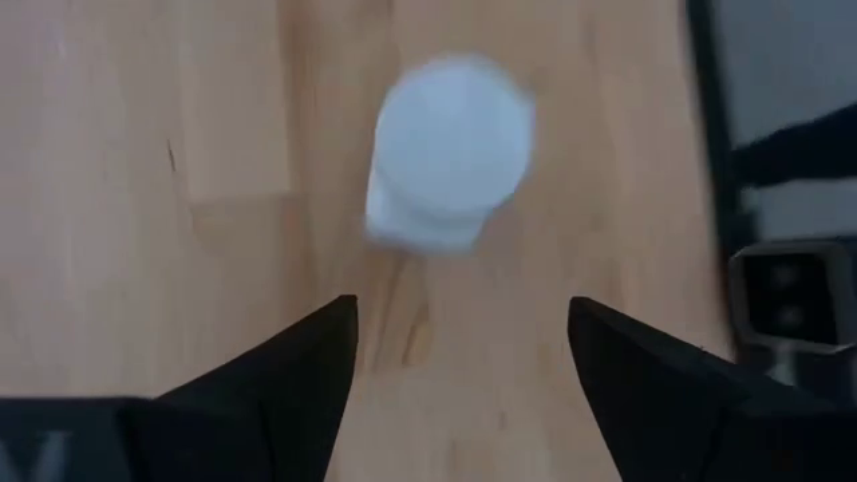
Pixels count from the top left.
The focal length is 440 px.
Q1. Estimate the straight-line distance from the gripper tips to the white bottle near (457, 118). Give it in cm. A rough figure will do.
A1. 5

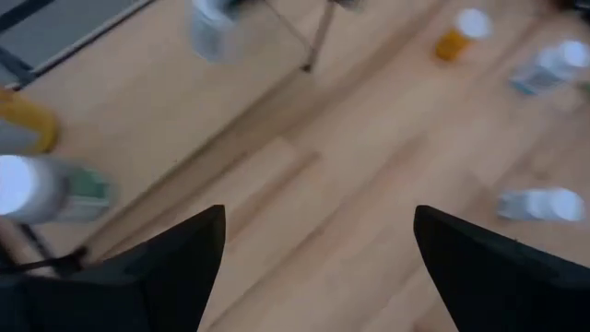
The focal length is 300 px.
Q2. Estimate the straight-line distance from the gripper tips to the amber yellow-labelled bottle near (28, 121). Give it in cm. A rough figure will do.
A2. 36

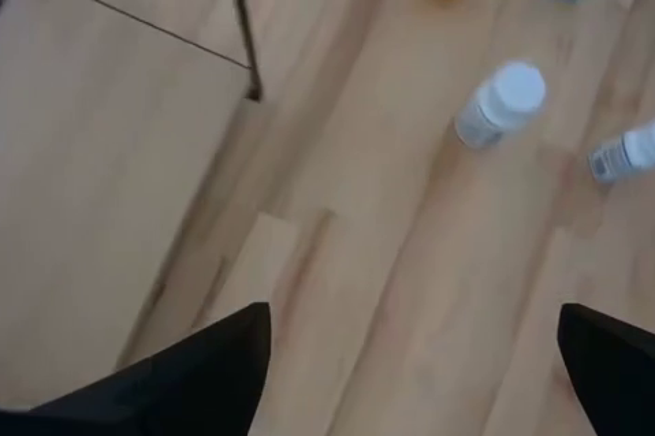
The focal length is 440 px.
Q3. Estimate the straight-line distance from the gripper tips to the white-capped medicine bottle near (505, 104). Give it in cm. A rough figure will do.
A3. 30

